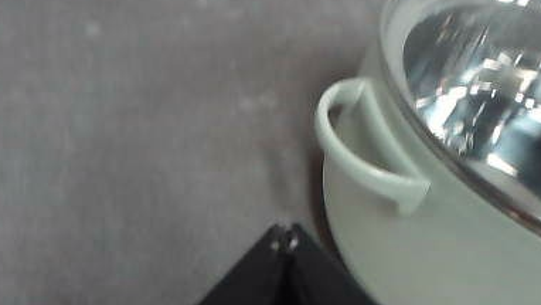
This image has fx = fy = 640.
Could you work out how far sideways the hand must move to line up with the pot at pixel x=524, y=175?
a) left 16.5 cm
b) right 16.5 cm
b
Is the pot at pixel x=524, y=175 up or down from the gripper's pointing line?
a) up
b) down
b
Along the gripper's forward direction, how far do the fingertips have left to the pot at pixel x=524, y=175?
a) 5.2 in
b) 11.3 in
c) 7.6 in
b
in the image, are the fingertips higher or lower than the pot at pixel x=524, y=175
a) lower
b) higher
a
